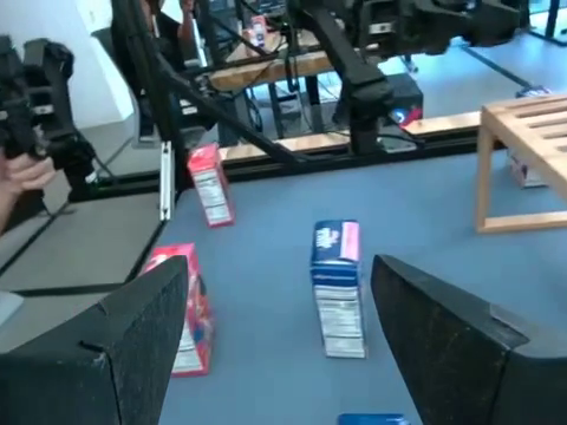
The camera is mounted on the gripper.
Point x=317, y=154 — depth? 0.779 m
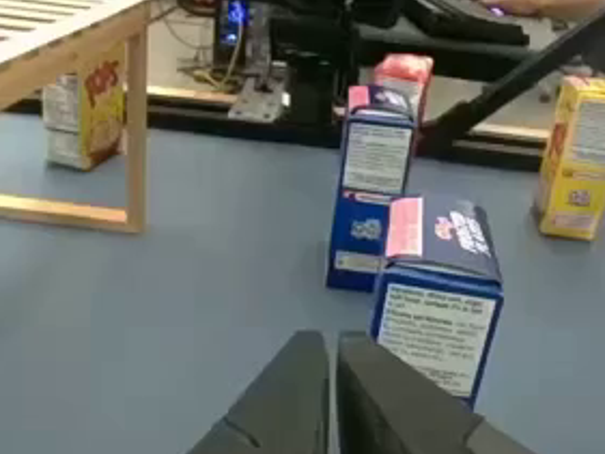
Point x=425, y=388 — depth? 0.084 m
